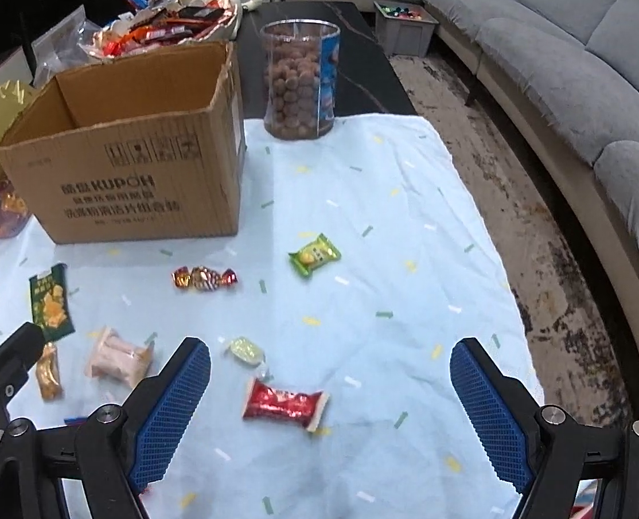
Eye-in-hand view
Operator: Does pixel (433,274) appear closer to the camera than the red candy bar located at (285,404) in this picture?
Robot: no
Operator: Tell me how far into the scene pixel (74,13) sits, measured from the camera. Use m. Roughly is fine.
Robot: 0.43m
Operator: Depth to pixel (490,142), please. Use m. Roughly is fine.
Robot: 1.12m
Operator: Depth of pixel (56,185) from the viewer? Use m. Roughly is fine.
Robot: 0.26m
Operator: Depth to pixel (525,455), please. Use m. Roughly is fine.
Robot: 0.06m
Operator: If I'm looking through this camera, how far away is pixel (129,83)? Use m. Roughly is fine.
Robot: 0.32m
